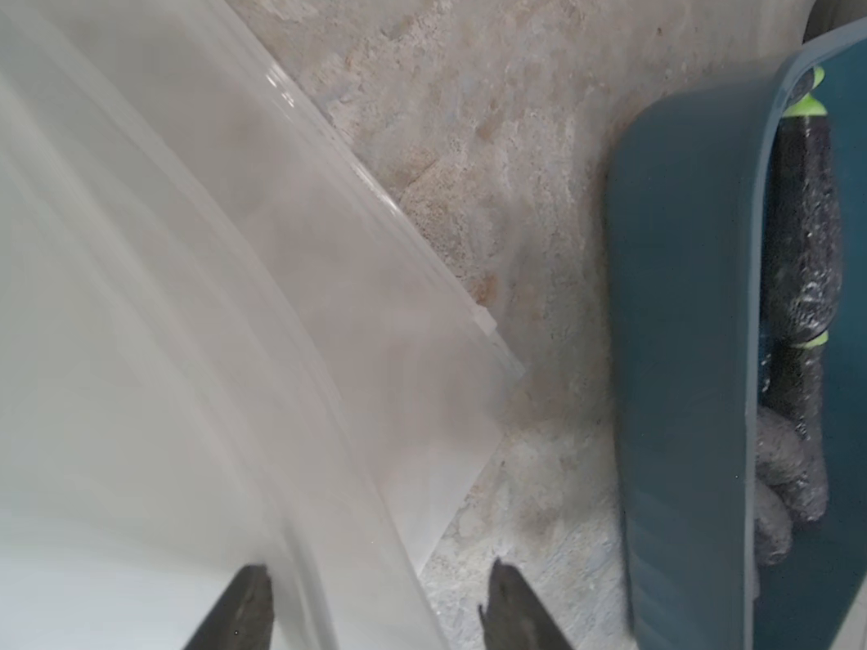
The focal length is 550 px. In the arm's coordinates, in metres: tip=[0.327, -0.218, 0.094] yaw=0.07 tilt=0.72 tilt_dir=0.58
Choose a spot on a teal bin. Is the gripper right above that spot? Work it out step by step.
Teal bin: at (723, 643)
Where the gripper would land: (216, 431)
Offset right in the image ≈ 0.212 m
Offset up in the image ≈ -0.132 m
Image right, in the arm's axes = (cos(yaw), sin(yaw)) = (cos(0.07), sin(0.07)) = (0.998, 0.070)
Image up, in the arm's axes = (-sin(yaw), cos(yaw)) = (-0.070, 0.998)
Move = offset right × image right + offset up × image up = 0.212 × (0.998, 0.070) + (-0.132) × (-0.070, 0.998) = (0.221, -0.117) m
New position = tip + move = (0.327, -0.218) + (0.221, -0.117) = (0.548, -0.335) m
Length of the move = √(0.221² + (-0.117)²) = 0.250 m
Lined up (within 0.02 m)? 0.250 ≥ 0.02, so no
